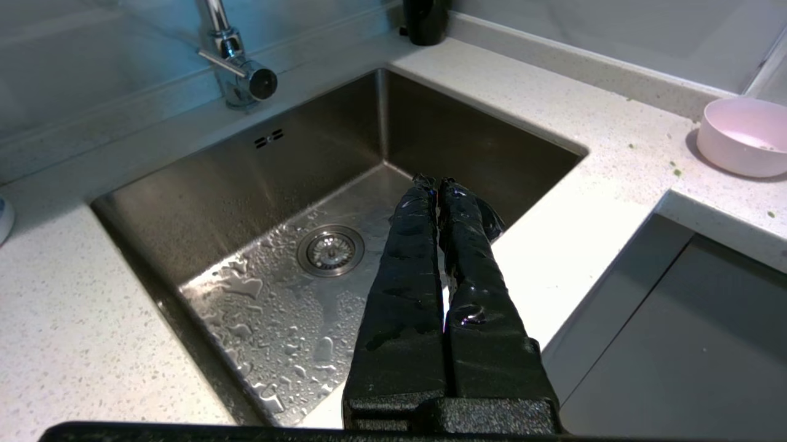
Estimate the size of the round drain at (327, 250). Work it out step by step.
True size ≈ 11.1 cm
Opposite edges: (297, 250), (363, 250)
Apparent size = 363 − 297 = 66 px
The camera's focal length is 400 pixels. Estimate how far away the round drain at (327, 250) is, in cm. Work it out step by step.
Distance = focal length × true size / apparent size = 400 × 11.1 / 66 = 67.3 cm
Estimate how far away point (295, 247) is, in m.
0.681
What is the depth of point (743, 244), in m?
0.434
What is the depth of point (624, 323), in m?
0.608
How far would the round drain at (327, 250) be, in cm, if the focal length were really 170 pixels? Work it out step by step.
Distance = focal length × true size / apparent size = 170 × 11.1 / 66 = 28.6 cm
